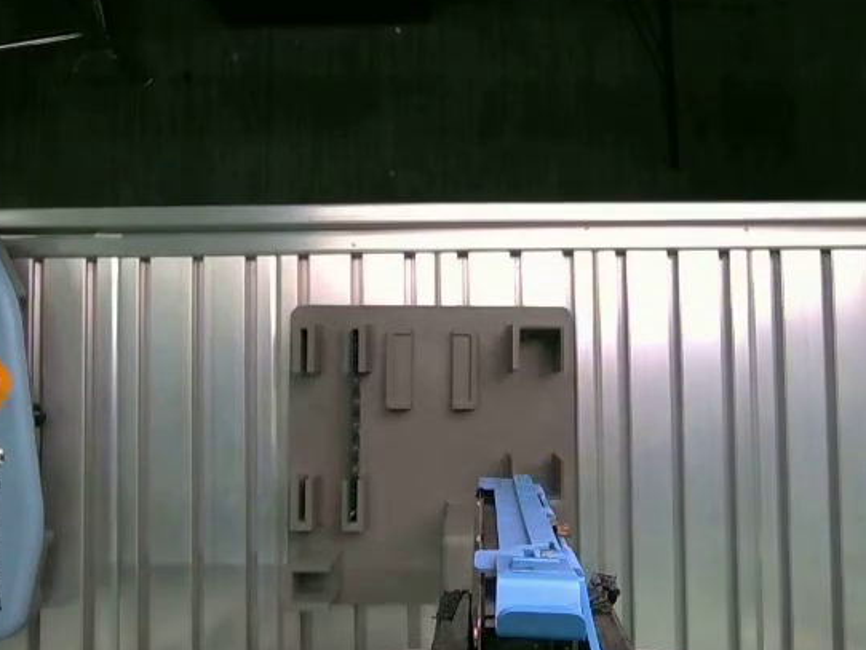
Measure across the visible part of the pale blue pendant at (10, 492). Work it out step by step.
True size ≈ 25.9 cm
Edge pixels: (10, 257), (10, 636)
Size in pixels = 636 - 257 = 379 px
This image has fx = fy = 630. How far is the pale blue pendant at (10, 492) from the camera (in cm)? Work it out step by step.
Distance = focal length · true size / size in pixels = 630 · 25.9 / 379 = 43.1 cm
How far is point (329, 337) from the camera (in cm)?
45.7
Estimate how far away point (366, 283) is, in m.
0.469
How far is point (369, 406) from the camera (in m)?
0.458
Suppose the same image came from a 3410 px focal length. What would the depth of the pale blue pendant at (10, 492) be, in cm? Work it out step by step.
Distance = focal length · true size / size in pixels = 3410 · 25.9 / 379 = 233.0 cm
